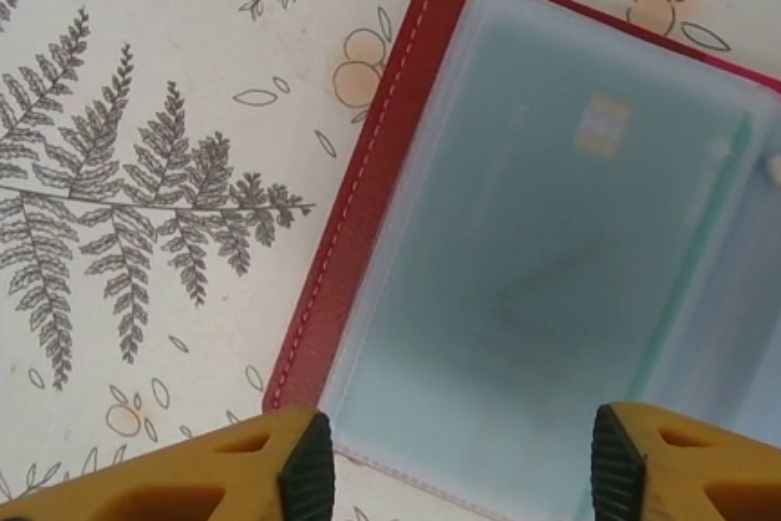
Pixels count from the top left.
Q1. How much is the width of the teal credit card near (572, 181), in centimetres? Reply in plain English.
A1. In reality, the teal credit card near (572, 181) is 6.1 cm wide.

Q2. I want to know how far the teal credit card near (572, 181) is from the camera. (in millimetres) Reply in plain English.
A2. From the viewpoint of this photo, the teal credit card near (572, 181) is 137 mm away.

